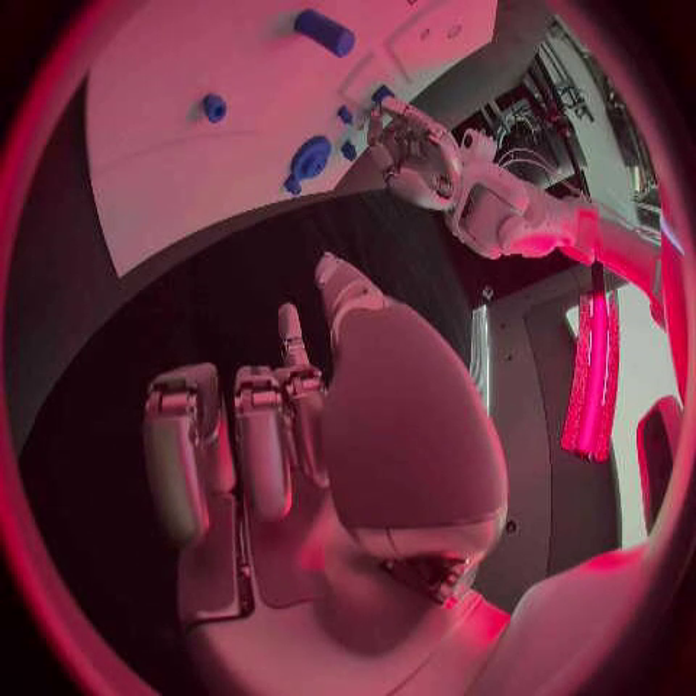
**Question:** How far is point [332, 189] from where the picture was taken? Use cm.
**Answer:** That's 37.2 centimetres.

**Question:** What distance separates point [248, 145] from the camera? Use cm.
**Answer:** It's roughly 13.6 centimetres from the lens.

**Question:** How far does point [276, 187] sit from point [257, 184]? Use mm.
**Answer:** That's roughly 41 millimetres.

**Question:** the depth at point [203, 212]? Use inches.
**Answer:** I'd say 6.4 inches.

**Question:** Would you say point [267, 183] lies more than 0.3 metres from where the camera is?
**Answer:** no

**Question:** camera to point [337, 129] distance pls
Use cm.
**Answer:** The depth is 20.1 centimetres.

